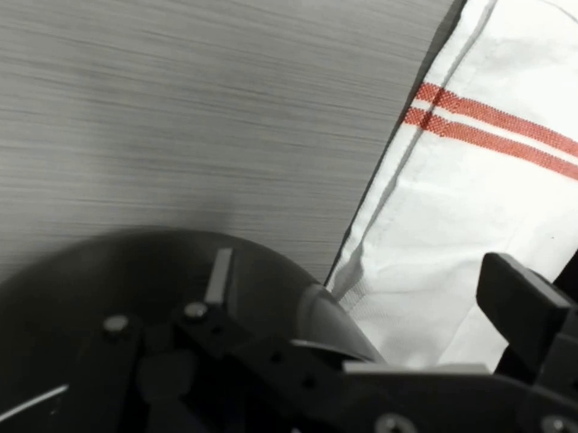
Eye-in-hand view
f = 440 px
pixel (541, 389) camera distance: 8.3 cm.
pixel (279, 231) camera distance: 26.4 cm.
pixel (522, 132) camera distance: 29.7 cm.
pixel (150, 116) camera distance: 20.5 cm.
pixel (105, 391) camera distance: 8.5 cm.
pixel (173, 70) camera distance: 20.0 cm.
